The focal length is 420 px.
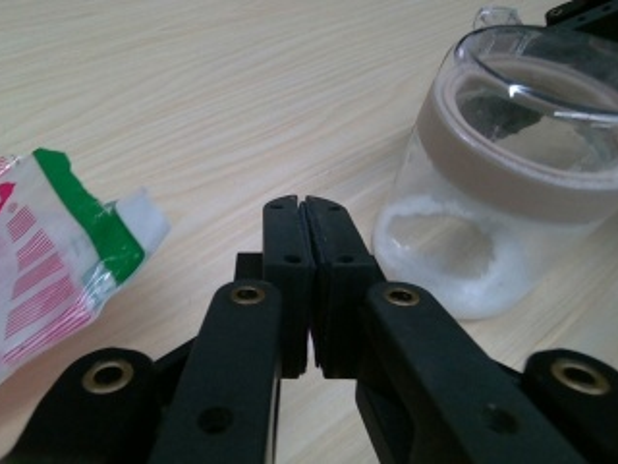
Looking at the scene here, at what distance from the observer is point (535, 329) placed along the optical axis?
8.35 inches

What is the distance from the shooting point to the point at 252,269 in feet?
0.31

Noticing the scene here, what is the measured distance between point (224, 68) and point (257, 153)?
0.10 metres

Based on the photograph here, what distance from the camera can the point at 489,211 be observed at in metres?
0.16

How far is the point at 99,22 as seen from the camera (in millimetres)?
343

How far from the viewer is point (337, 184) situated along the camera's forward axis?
0.840ft

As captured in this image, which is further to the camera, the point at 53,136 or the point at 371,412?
the point at 53,136

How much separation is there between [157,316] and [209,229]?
0.06 m

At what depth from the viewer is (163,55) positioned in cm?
32.3

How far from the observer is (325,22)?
0.39 metres

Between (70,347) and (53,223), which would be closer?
(53,223)

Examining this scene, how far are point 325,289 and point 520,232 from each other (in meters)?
0.11

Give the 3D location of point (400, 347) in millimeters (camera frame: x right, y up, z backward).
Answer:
(13, -17, -63)

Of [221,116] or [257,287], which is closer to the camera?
[257,287]

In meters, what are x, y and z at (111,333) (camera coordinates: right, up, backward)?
(-0.088, -0.045, -0.180)

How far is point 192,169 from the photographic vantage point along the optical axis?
24.8cm
